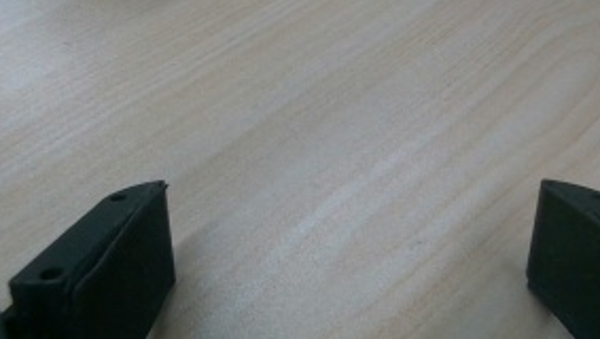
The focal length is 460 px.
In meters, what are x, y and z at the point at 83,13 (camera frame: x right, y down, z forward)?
(-0.068, -0.049, 0.146)

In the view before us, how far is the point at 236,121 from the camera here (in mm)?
123

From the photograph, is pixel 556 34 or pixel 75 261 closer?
pixel 75 261

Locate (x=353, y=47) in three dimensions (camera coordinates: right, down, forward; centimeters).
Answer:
(1.6, -3.7, 13.8)

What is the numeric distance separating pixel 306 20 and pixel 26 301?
0.113 meters

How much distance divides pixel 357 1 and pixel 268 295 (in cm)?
10.0

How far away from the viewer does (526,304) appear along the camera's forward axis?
0.316 feet

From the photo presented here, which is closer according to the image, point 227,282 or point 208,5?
point 227,282

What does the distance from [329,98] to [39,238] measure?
7.9 centimetres

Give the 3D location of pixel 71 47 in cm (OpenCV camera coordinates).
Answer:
(-6.8, -3.6, 13.8)

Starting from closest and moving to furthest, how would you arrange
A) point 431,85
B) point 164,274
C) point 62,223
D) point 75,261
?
point 75,261
point 164,274
point 62,223
point 431,85

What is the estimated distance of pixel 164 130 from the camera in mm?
121

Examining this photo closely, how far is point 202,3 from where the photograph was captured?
0.488ft

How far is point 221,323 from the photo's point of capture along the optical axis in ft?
0.310

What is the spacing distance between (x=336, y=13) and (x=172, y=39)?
0.168ft

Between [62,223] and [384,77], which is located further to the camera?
[384,77]

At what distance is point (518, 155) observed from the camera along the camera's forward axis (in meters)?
0.116

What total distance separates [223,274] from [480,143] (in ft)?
0.238

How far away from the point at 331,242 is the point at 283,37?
68 millimetres

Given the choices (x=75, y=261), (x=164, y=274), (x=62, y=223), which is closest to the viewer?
(x=75, y=261)

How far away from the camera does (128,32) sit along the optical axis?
0.141 meters

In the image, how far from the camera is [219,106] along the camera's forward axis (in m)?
0.125

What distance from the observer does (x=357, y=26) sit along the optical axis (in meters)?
0.142
